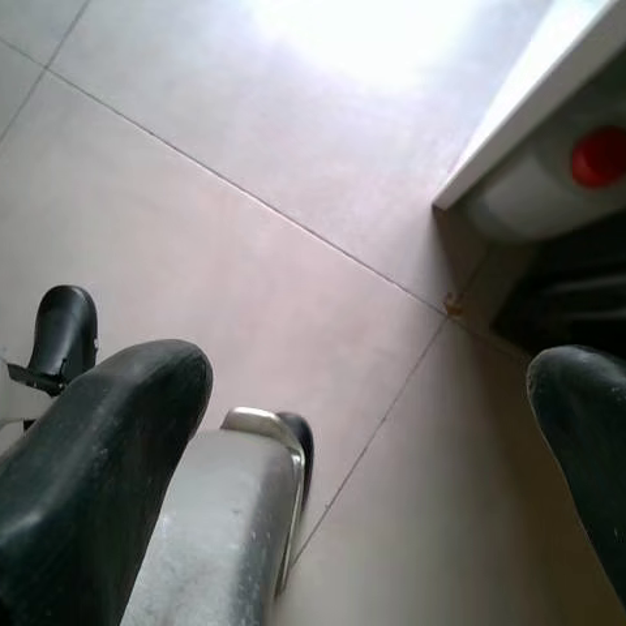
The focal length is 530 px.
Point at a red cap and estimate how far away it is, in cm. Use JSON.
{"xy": [604, 153], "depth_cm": 42.1}
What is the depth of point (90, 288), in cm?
64.3
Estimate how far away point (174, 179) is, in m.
0.643
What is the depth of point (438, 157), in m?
0.638
